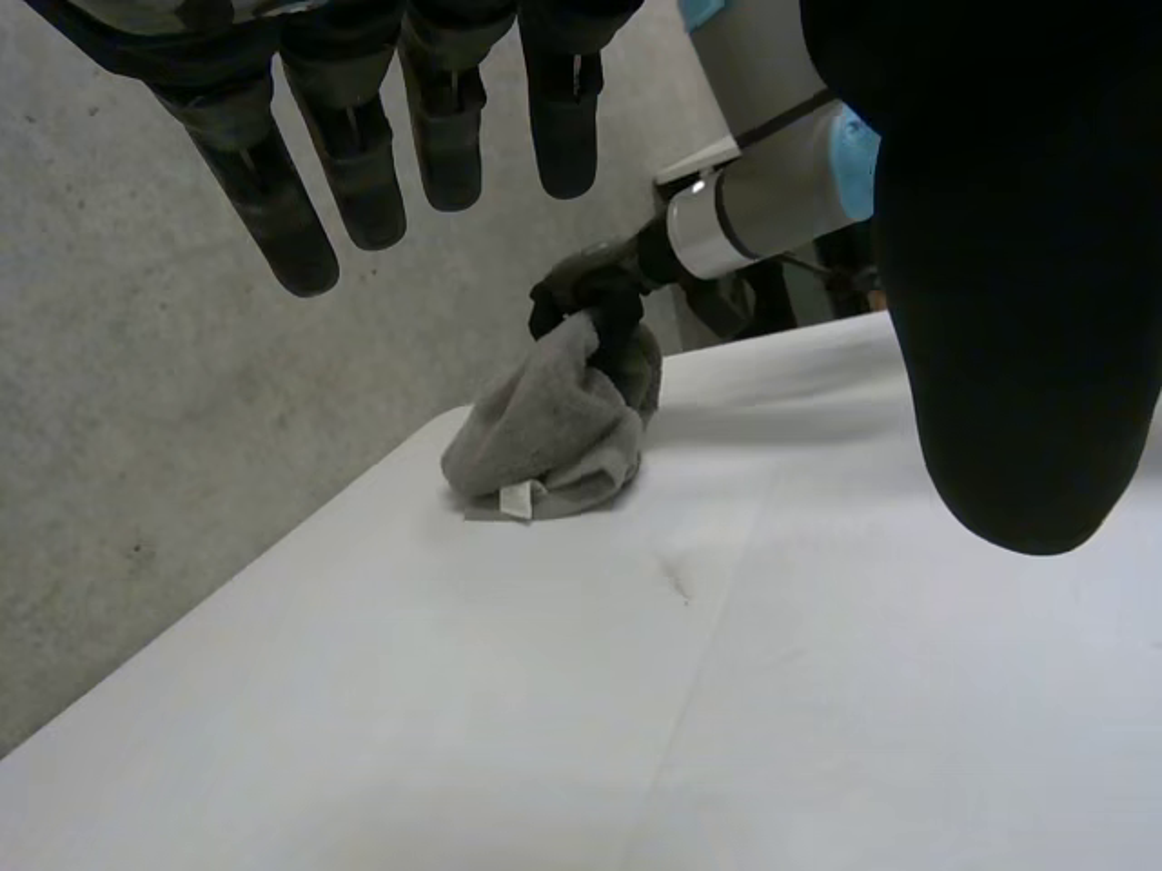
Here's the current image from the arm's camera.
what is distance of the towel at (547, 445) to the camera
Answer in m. Roughly 0.540 meters from the viewpoint.
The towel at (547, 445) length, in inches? It's about 8.4 inches long.
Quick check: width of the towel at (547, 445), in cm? It's about 12.3 centimeters across.
